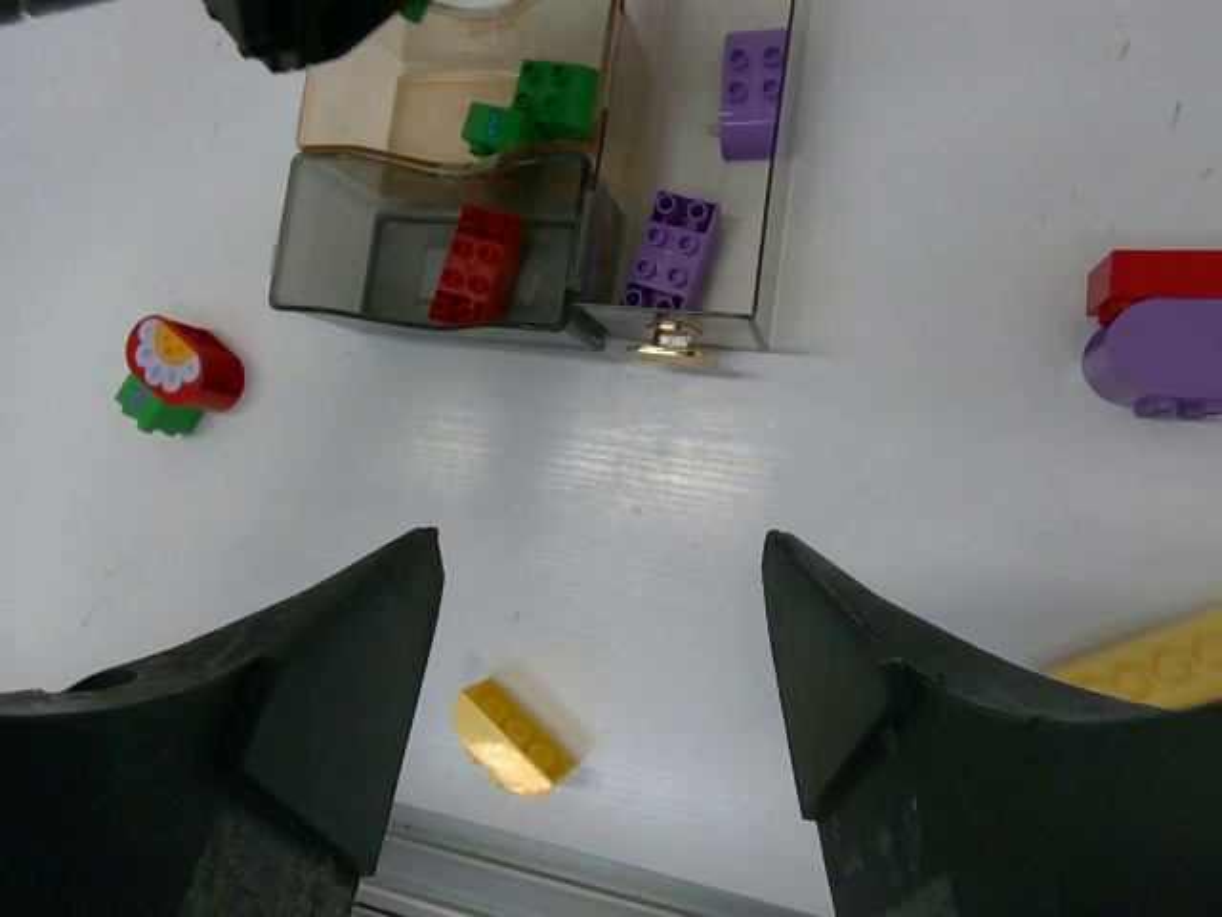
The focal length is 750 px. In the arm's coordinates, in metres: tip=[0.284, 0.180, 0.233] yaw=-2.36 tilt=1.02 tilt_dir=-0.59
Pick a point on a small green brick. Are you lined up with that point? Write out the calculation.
Small green brick: pixel (493, 128)
Where the gripper would land if lowered straight down: (759, 543)
Error right in the picture ~ -0.123 m
Error up in the picture ~ 0.205 m
Picture right, in the arm's axes = (cos(yaw), sin(yaw)) = (cos(-2.36), sin(-2.36)) = (-0.710, -0.704)
Picture up, in the arm's axes = (-sin(yaw), cos(yaw)) = (0.704, -0.710)
Move = error right * picture right + error up * picture up = -0.123 * (-0.710, -0.704) + 0.205 * (0.704, -0.710) = (0.232, -0.059) m
Goal = tip + move = (0.284, 0.180) + (0.232, -0.059) = (0.516, 0.121) m
Distance to move = sqrt(0.232**2 + (-0.059)**2) = 0.239 m
Lined up (within 0.02 m)? 0.239 >= 0.02, so no
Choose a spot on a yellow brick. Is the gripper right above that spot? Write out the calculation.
Yellow brick: pixel (506, 740)
Where the gripper would land if lowered straight down: (759, 543)
Error right in the picture ~ -0.116 m
Error up in the picture ~ -0.092 m
Picture right, in the arm's axes = (cos(yaw), sin(yaw)) = (cos(-2.36), sin(-2.36)) = (-0.710, -0.704)
Picture up, in the arm's axes = (-sin(yaw), cos(yaw)) = (0.704, -0.710)
Move = error right * picture right + error up * picture up = -0.116 * (-0.710, -0.704) + (-0.092) * (0.704, -0.710) = (0.018, 0.147) m
Goal = tip + move = (0.284, 0.180) + (0.018, 0.147) = (0.302, 0.327) m
Distance to move = sqrt(0.018**2 + 0.147**2) = 0.148 m
Lined up (within 0.02 m)? 0.148 >= 0.02, so no
